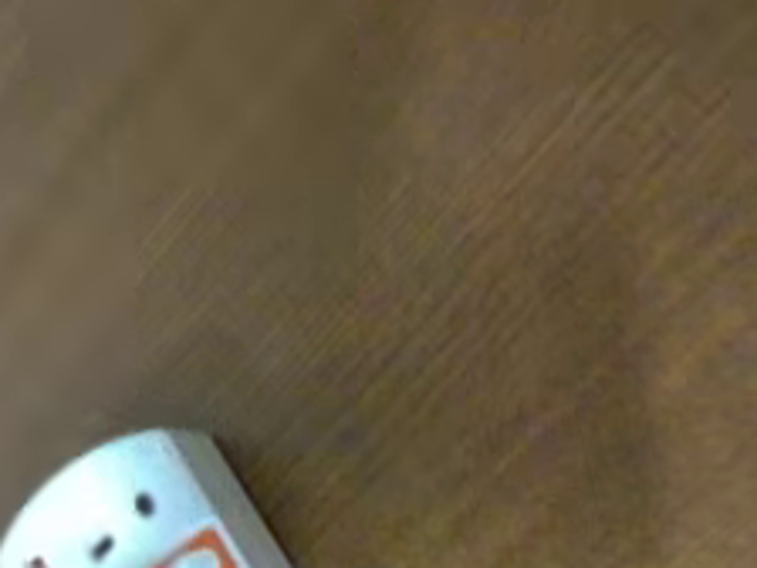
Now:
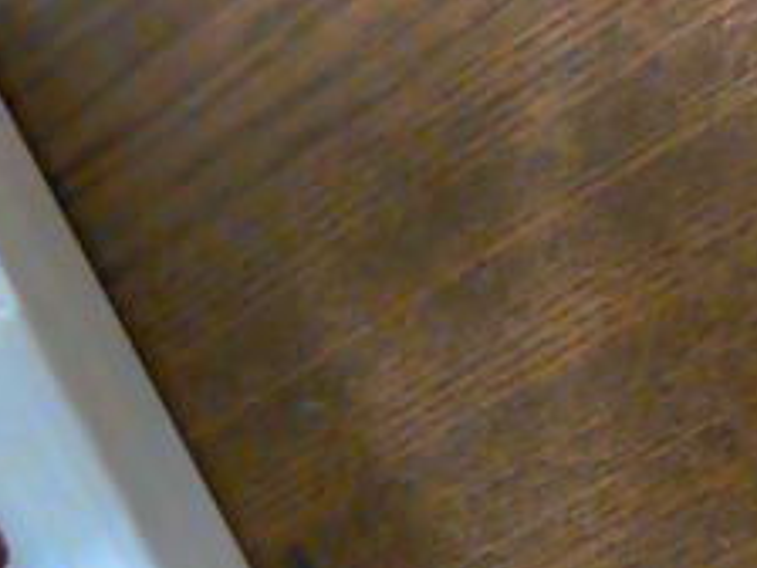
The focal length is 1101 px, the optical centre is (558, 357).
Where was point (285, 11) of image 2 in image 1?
[354, 426]
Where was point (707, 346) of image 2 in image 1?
[545, 543]
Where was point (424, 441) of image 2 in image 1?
out of view
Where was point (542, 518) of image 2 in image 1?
out of view
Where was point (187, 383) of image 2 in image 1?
out of view
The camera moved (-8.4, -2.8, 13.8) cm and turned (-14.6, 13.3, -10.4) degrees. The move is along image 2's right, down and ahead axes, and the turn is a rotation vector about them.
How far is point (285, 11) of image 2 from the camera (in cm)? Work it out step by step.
Match in image 1: (354, 426)
Lens distortion: small
With the camera's turn undone = (354, 426) rotated by (14.6, -13.3, 10.4) degrees = (81, 70)
Parallax in x = 81 − 285 = -204 px
Pixels from centre = 81 − 558 = -477 px
Depth = (focal length × move right − pixels from centre × move ahead) ÷ parallax = (1101 × (-8.4) − (-477) × 13.8) ÷ (-204) = (-9248.4 − (-6582.6)) ÷ (-204) = -2665.8 ÷ (-204) = 13.1 cm
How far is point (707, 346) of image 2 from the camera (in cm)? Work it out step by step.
Match in image 1: (545, 543)
Lens distortion: small
With the camera's turn undone = (545, 543) rotated by (14.6, -13.3, 10.4) degrees = (277, 233)
Parallax in x = 277 − 707 = -430 px
Pixels from centre = 277 − 558 = -281 px
Depth = (focal length × move right − pixels from centre × move ahead) ÷ parallax = (1101 × (-8.4) − (-281) × 13.8) ÷ (-430) = (-9248.4 − (-3877.8)) ÷ (-430) = -5370.6 ÷ (-430) = 12.5 cm
